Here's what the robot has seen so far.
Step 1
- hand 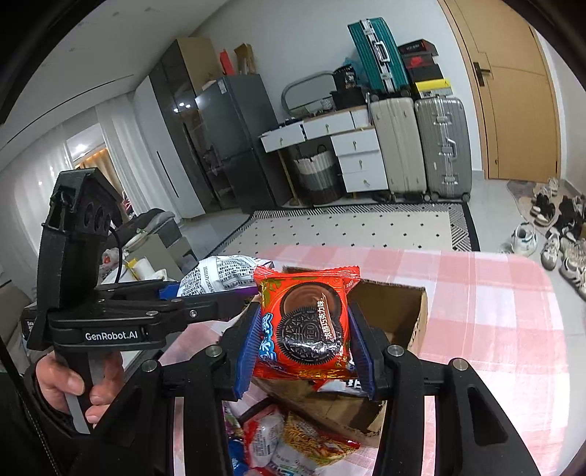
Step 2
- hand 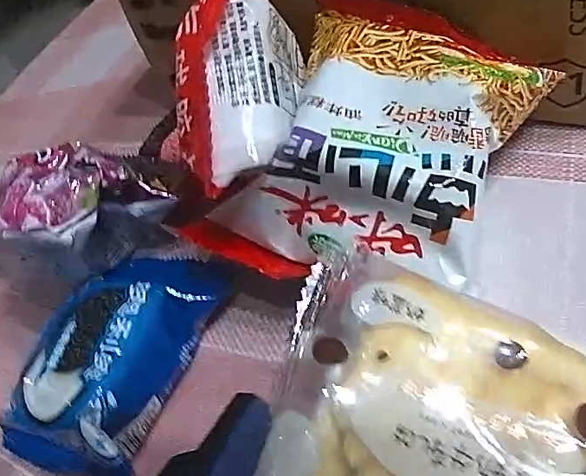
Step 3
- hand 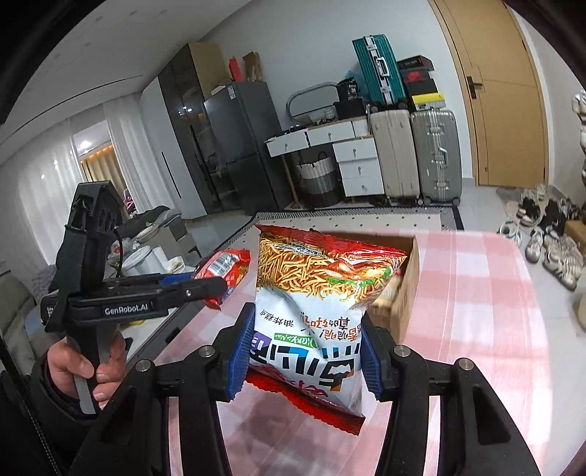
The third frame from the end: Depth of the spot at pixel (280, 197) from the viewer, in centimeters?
213.3 centimeters
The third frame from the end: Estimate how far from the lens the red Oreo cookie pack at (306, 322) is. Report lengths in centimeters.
10.4 centimeters
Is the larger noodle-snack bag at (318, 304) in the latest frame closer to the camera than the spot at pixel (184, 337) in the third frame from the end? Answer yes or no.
yes
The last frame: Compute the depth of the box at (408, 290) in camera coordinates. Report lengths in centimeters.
24.9 centimeters
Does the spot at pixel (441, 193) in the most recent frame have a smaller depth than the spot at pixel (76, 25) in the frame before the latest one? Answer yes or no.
no
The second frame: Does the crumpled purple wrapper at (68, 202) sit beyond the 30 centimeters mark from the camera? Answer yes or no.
no
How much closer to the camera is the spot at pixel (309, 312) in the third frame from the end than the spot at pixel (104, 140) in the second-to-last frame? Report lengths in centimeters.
16.3 centimeters
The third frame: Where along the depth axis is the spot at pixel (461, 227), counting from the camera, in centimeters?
117.3 centimeters
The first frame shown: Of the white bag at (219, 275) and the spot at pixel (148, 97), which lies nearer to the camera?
the white bag at (219, 275)
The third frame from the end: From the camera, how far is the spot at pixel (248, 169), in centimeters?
199.7 centimeters
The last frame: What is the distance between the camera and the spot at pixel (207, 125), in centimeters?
205.9 centimeters
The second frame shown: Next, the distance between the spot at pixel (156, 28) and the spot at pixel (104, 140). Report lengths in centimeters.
8.1 centimeters
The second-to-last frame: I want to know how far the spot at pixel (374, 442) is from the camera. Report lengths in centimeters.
9.6 centimeters
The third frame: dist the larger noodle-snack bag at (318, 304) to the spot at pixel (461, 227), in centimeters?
149.3 centimeters
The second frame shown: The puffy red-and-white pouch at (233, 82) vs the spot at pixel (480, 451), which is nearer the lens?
the spot at pixel (480, 451)
